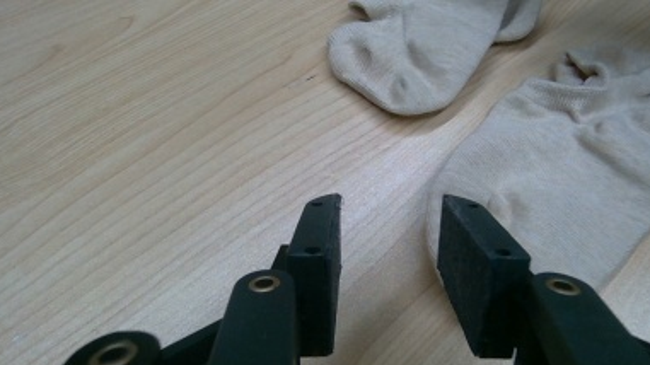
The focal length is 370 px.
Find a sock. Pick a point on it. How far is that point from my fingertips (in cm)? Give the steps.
Where the fingertips would meet: at (386, 229), depth ≈ 11.4 cm
Sock: at (577, 159), depth ≈ 16.5 cm
Ahead = object depth - fingertip depth = 16.5 - 11.4 = 5.1 cm
Right of the fingertips ≈ 9.0 cm
Down from the fingertips ≈ -2.8 cm
Straight-line distance = √(ahead² + right² + down²) = √(5.1² + 9.0² + (-2.8)²) = 10.7 cm
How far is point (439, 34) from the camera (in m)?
0.20
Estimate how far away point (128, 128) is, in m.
0.18
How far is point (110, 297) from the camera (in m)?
0.14
